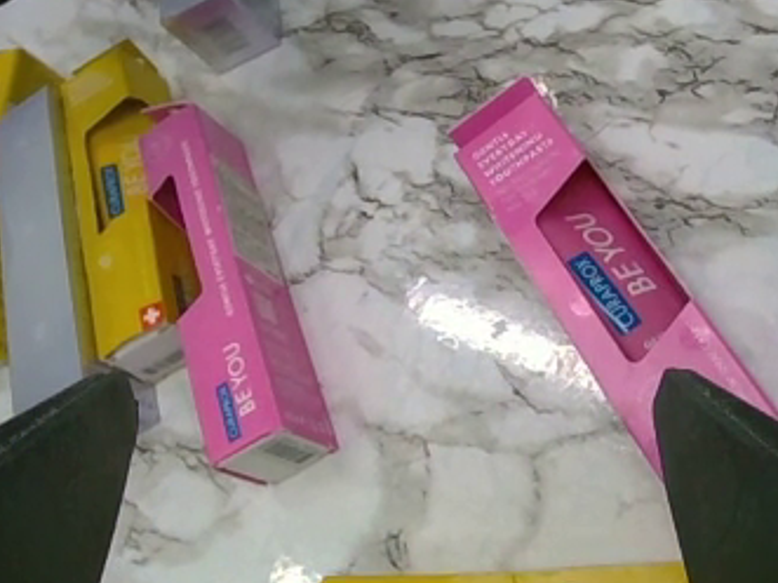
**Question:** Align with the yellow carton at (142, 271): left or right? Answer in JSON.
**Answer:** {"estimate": "left"}

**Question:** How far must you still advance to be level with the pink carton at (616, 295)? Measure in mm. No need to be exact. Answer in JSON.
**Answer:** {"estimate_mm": 96}

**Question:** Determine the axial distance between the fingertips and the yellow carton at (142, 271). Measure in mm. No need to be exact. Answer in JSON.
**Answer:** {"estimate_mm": 159}

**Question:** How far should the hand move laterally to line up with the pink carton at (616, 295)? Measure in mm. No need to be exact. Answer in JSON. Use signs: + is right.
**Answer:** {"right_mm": 65}

